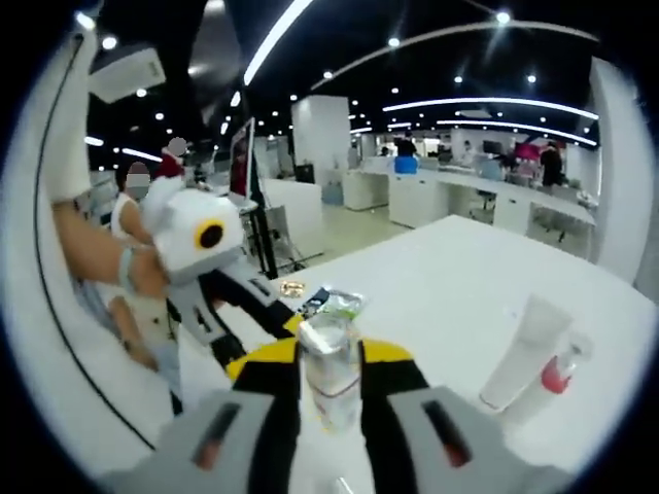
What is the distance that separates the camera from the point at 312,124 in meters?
4.13

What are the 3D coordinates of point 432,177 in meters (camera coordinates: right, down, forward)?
(1.351, -0.900, 2.538)

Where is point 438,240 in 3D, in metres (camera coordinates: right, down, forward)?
(0.376, -0.018, 0.694)

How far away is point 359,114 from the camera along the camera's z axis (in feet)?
16.48

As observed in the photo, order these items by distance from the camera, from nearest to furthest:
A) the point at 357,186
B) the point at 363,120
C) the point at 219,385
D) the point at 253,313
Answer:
the point at 253,313, the point at 219,385, the point at 357,186, the point at 363,120

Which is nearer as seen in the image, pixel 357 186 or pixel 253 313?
pixel 253 313

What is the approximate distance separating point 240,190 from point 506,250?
90.6 centimetres

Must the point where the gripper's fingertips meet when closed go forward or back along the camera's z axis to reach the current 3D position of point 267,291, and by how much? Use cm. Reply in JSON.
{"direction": "forward", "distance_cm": 5.8}

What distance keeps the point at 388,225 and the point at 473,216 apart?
161.3cm

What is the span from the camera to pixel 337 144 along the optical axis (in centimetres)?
449.7

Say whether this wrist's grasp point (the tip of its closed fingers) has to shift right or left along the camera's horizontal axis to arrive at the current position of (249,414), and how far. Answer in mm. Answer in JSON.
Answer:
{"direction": "left", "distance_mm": 36}

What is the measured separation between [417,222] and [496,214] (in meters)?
1.15

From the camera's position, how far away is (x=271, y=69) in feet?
9.02

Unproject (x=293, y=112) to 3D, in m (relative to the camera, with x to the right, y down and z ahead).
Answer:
(-0.900, -3.226, 4.482)

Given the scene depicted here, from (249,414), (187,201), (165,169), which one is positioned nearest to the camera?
(249,414)

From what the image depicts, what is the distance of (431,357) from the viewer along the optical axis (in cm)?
28.4

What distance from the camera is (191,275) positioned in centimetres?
15.1

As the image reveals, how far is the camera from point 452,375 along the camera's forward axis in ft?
0.80

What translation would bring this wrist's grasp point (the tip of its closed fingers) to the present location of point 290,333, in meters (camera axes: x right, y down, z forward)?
(-0.044, 0.018, 0.038)

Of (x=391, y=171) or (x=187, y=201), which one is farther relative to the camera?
(x=391, y=171)

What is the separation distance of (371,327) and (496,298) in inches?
12.01

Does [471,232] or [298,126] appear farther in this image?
[298,126]

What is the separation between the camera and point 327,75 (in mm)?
3037

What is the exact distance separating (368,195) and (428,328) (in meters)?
3.66

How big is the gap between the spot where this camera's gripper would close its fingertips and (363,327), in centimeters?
26.6

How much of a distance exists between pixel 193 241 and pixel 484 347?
429 millimetres

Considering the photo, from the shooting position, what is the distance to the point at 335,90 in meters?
4.06
